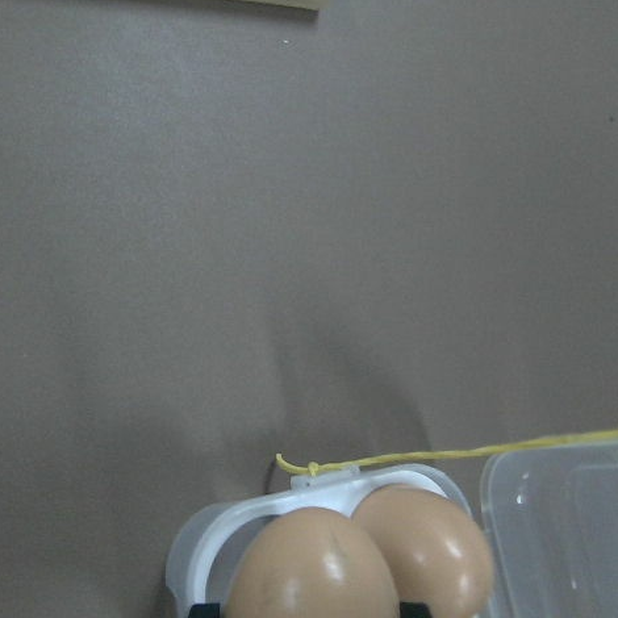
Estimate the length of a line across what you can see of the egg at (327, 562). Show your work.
True size ≈ 3.6 cm
Edge pixels: (241, 562), (385, 562)
Apparent size = 385 - 241 = 144 px
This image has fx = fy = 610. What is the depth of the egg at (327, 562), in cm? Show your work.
Depth = focal length · true size / apparent size = 610 · 3.6 / 144 = 15.2 cm
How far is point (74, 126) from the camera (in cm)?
23.4
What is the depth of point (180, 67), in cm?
26.0
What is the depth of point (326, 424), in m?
0.240
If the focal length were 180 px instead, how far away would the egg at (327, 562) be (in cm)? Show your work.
Depth = focal length · true size / apparent size = 180 · 3.6 / 144 = 4.5 cm
